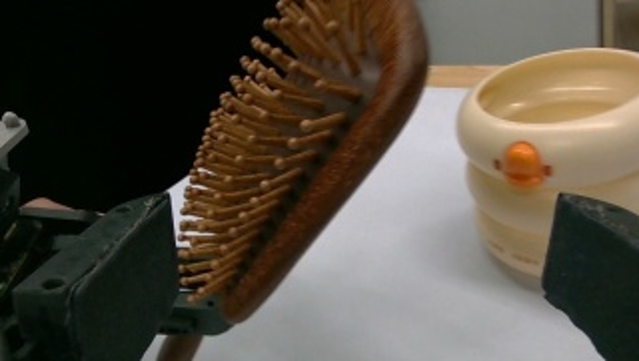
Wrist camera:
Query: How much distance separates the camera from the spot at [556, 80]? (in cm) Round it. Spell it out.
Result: twenty-four centimetres
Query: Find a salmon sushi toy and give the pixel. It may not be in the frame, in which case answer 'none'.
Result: none
